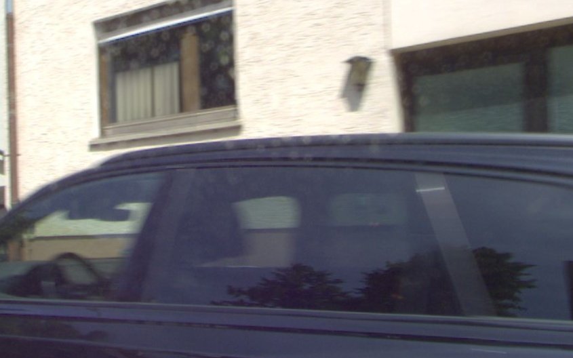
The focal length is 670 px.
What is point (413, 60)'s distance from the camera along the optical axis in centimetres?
608

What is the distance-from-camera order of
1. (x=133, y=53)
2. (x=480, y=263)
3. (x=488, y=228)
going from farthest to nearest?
(x=133, y=53)
(x=488, y=228)
(x=480, y=263)

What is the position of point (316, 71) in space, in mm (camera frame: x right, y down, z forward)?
(247, -949, 6306)

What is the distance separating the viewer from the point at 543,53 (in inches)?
221

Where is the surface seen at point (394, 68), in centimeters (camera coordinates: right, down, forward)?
(90, -91, 604)

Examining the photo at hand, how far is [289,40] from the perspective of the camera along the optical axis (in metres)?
6.44

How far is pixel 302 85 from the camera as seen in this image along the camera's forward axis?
6354mm

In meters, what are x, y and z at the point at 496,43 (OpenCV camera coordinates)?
(1.65, -1.05, 5.80)

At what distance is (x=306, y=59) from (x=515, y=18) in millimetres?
1759

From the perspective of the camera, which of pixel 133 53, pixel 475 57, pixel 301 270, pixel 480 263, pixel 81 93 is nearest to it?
pixel 480 263

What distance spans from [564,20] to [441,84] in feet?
3.44

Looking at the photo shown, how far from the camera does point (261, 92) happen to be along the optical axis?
6.56m

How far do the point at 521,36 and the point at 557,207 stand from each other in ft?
13.7

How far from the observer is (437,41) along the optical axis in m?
5.80

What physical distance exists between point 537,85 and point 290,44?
2.12 m

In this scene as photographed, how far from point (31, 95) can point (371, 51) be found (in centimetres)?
443

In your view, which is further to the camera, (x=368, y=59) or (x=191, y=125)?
(x=191, y=125)

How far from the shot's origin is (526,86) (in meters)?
5.65

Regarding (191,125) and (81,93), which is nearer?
(191,125)

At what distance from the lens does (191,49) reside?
7.07 metres

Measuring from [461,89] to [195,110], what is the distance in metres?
2.65

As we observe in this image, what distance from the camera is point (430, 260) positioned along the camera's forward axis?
5.84 feet

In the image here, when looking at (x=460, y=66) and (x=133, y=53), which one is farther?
(x=133, y=53)
